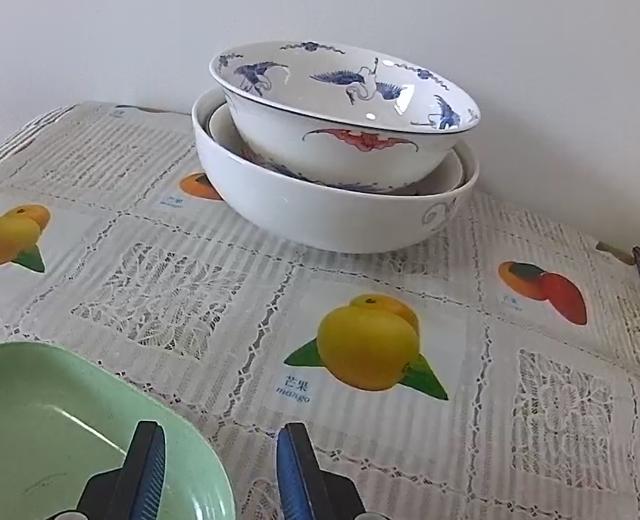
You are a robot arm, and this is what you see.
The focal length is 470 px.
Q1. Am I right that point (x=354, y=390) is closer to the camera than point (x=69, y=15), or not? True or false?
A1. true

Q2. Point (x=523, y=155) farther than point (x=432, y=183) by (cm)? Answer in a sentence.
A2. Relative to point (x=432, y=183), point (x=523, y=155) is further back by 11.6 cm.

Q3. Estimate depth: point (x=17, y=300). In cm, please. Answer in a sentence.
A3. Relative to the camera, point (x=17, y=300) sits at a depth of 22.6 cm.

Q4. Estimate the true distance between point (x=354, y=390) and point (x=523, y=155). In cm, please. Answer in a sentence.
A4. The real-world distance between point (x=354, y=390) and point (x=523, y=155) is approximately 30.4 cm.

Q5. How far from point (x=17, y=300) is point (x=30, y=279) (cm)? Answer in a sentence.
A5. Taking depth into account, point (x=30, y=279) and point (x=17, y=300) are 1.9 cm apart.

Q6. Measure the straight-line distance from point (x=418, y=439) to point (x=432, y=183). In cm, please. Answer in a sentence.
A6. The straight-line distance between point (x=418, y=439) and point (x=432, y=183) is 15.8 cm.

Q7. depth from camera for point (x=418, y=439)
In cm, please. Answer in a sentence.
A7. The camera's distance to point (x=418, y=439) comes out to 21.3 cm.

